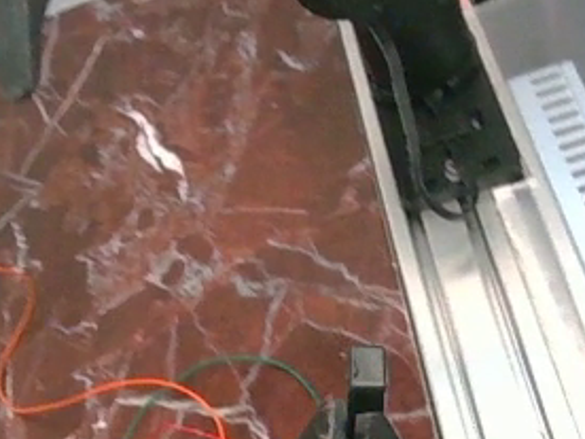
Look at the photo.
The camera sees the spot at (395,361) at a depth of 16 in.
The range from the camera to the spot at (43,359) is 19 in.
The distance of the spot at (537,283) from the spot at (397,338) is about 3 in.
